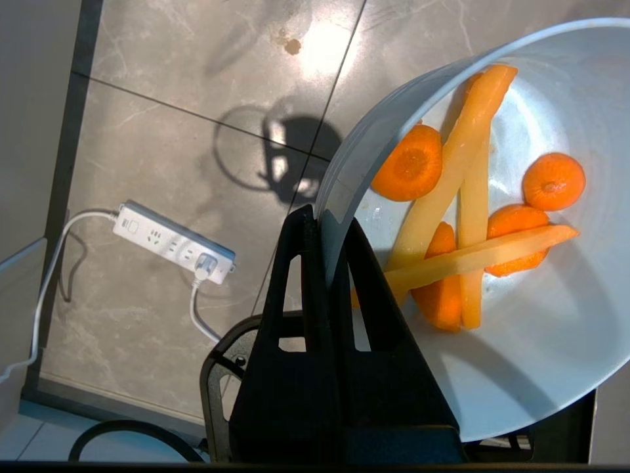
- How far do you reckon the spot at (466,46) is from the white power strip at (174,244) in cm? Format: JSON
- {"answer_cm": 56.8}
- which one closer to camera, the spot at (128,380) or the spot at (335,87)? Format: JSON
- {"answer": "spot at (335,87)"}
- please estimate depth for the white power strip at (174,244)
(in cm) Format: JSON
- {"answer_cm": 72.2}
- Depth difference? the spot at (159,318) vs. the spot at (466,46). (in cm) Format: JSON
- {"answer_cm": 13.1}
